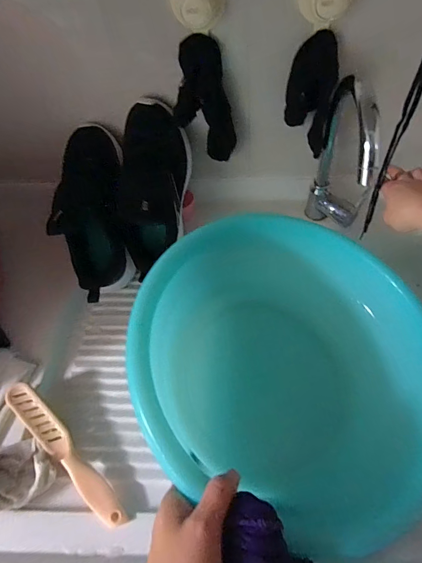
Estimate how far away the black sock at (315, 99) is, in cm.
50.9
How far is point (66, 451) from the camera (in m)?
0.42
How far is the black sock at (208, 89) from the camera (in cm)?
52.2
